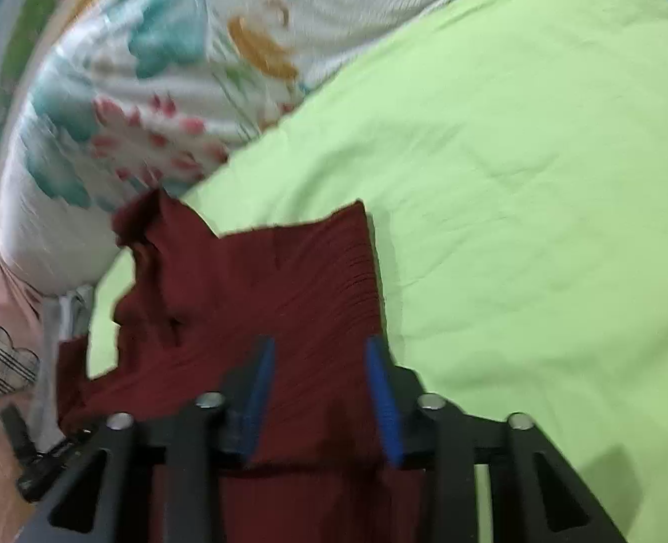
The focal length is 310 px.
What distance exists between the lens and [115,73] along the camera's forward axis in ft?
0.945

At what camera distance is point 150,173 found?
1.366ft

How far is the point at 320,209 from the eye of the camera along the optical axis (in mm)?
268

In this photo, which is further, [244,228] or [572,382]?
[244,228]

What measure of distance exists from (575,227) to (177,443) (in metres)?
0.196

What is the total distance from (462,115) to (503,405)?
20.7 cm

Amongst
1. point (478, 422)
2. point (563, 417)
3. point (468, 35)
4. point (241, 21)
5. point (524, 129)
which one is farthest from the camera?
point (241, 21)

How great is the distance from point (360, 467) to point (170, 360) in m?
0.251

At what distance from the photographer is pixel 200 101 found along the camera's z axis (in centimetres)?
35.1

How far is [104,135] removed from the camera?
33.9 cm

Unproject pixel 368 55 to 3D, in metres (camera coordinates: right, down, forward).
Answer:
(0.048, -0.271, 0.319)

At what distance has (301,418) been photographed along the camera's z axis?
17.7 centimetres

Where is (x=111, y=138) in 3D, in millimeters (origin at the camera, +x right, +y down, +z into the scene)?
(-336, -202, 346)

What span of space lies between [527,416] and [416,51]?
1.153 ft

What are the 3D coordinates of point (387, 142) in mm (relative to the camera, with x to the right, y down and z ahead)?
(46, -109, 242)

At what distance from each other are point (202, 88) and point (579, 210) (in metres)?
0.438

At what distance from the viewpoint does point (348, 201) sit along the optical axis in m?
0.250

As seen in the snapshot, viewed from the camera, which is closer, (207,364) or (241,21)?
(207,364)

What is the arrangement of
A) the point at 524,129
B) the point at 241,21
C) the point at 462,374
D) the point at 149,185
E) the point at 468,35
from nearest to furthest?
the point at 462,374 < the point at 524,129 < the point at 468,35 < the point at 241,21 < the point at 149,185

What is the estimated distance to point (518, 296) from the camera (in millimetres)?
139

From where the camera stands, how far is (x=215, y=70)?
0.327 meters

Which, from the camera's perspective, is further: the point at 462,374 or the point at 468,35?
the point at 468,35

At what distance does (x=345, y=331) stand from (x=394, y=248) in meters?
0.065
